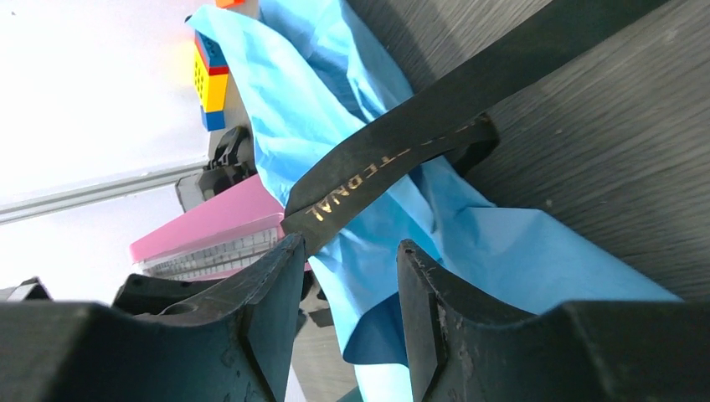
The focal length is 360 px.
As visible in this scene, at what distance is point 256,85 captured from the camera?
0.751 feet

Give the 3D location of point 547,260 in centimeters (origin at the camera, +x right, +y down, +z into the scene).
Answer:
(7.9, 2.4, 15.0)

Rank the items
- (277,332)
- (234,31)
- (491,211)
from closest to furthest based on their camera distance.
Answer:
(277,332), (491,211), (234,31)

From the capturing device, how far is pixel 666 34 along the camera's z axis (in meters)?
0.136

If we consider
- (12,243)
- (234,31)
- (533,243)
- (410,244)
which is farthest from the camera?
(12,243)

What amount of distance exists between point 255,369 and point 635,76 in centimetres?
17.6

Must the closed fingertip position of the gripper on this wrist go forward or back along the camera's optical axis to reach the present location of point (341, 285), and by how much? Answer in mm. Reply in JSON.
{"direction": "forward", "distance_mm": 22}

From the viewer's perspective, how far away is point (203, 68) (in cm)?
56.5

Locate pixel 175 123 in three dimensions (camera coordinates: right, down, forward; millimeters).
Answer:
(-371, -161, 735)

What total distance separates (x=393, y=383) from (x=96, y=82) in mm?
624

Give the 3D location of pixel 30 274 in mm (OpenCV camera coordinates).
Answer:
(-662, 146, 726)

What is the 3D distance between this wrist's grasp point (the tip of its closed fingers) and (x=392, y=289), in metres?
0.037

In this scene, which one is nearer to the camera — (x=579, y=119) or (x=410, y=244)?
(x=410, y=244)

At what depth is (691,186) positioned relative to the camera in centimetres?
14.2

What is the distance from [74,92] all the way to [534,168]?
25.98 inches

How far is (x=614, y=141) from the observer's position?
0.524 ft

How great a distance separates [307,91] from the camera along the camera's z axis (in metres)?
0.210

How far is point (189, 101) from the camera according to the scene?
0.691 metres

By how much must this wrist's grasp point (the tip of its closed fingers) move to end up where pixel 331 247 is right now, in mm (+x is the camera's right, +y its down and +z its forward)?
(-10, 6, 34)

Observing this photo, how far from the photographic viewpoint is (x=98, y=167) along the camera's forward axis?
760mm

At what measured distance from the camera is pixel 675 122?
141mm

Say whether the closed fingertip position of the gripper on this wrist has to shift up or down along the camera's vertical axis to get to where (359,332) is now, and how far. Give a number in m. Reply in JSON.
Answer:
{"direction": "down", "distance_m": 0.044}

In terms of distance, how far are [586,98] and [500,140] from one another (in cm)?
4.9

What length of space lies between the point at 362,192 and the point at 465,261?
0.057 metres

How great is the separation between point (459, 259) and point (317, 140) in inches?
4.07

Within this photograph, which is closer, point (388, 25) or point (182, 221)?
point (388, 25)
